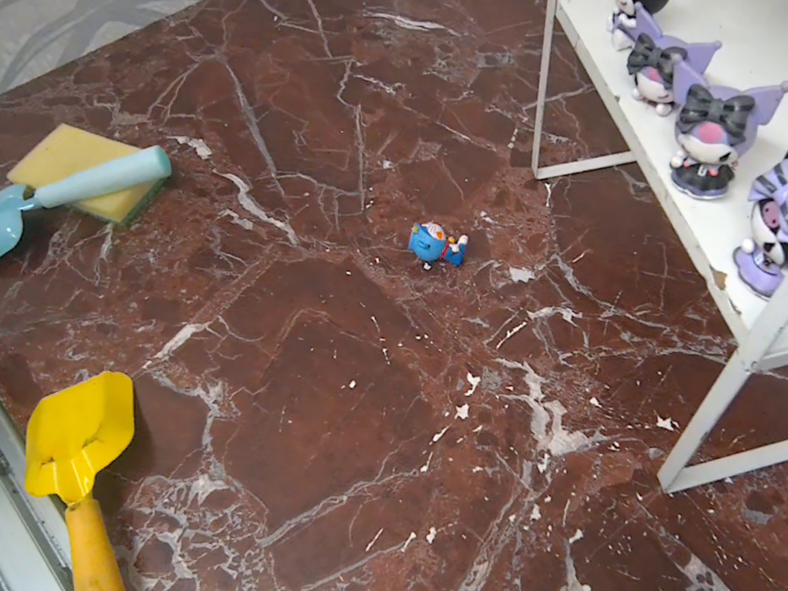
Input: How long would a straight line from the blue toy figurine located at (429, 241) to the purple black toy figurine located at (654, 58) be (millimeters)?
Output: 221mm
